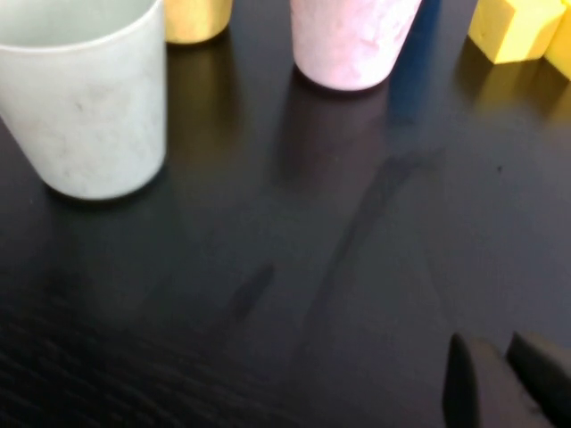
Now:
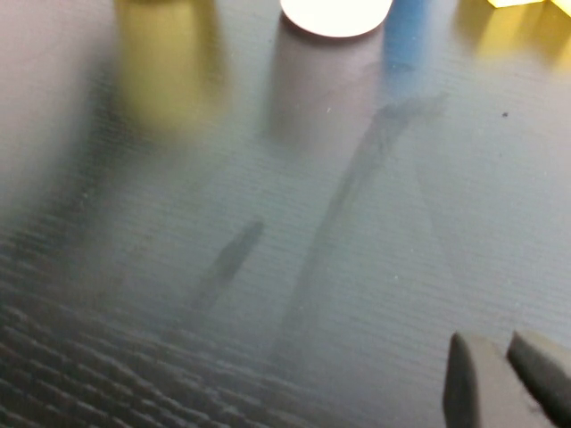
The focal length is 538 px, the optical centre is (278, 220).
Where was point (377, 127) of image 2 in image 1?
[380, 178]
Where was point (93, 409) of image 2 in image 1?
out of view
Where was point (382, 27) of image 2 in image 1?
[386, 82]
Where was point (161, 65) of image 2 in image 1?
[183, 115]
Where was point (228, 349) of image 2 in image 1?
[241, 384]
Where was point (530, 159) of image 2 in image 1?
[521, 210]
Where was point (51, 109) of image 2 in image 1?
hidden
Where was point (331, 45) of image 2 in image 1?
[339, 98]
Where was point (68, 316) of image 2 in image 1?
[96, 349]
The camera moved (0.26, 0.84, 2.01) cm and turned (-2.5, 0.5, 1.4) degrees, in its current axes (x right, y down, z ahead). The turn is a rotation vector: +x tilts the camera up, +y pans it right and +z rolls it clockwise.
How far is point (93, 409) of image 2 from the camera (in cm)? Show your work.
Match in image 1: out of view, so can't triangulate
Depth by eye ≈ 16.7 cm
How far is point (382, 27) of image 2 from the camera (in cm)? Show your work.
Match in image 1: (386, 82)
Lens distortion: small
Without the rotation = (386, 82) rotated by (2.5, -0.5, -1.4) degrees = (379, 54)
Shift in y = 54 - 27 = 27 px
Pixels from centre = 54 - 220 = -166 px
Depth = (focal length · move down - pixels from centre · move ahead) / shift = (538 · 0.84 - (-166) · 2.01) / 27 = (451.92 - (-333.66)) / 27 = 785.58 / 27 = 29.1 cm
